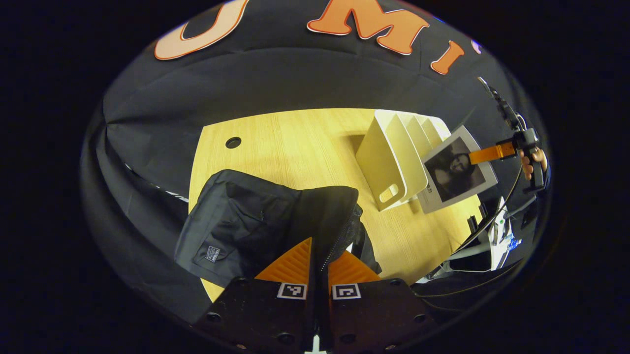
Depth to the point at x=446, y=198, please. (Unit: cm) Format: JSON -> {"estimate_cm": 29.7}
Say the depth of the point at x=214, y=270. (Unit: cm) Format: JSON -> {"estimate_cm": 22.0}
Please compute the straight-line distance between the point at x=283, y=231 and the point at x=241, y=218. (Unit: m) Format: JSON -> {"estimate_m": 0.100}
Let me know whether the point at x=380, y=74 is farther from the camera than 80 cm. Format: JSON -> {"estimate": false}
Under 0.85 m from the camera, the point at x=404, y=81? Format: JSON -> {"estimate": true}
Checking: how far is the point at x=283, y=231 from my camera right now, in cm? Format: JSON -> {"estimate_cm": 32.6}
